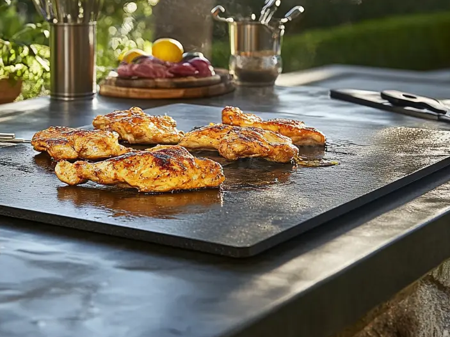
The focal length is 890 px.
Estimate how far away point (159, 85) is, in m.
2.45
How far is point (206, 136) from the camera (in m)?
1.51
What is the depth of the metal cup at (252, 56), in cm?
269.3
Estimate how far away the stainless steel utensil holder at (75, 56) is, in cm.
246.9
